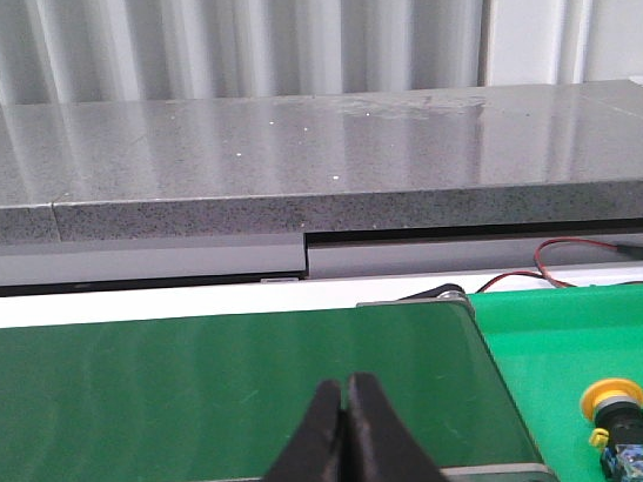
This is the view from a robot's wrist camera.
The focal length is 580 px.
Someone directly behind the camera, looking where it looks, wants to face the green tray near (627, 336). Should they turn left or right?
right
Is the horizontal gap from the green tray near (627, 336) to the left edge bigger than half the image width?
yes
